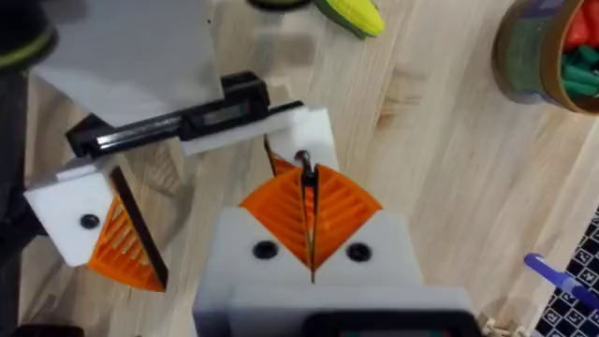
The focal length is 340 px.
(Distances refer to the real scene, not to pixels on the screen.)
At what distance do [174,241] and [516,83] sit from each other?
0.445 meters

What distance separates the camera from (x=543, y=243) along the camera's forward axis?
1.772ft

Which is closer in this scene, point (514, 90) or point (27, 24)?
point (27, 24)

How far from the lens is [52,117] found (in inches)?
13.39

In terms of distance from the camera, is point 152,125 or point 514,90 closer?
point 152,125

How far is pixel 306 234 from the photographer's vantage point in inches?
6.66

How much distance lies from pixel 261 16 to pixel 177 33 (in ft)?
0.848

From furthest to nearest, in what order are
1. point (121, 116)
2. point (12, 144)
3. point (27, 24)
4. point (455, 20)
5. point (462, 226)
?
point (462, 226)
point (455, 20)
point (12, 144)
point (121, 116)
point (27, 24)

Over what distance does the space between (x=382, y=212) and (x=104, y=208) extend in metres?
0.156

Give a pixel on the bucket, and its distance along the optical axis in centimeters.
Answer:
[547, 47], 33.9 centimeters

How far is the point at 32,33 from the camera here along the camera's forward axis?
0.070m

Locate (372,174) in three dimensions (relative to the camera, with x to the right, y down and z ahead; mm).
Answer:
(88, 14, 435)

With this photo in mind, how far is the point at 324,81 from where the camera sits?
38.4 centimetres

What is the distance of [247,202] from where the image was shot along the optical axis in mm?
178

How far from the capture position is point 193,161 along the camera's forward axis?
1.253 ft

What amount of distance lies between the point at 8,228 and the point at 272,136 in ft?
0.880

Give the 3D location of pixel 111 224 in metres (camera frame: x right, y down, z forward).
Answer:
(-0.115, 0.036, 0.204)

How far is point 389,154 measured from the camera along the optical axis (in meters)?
0.432
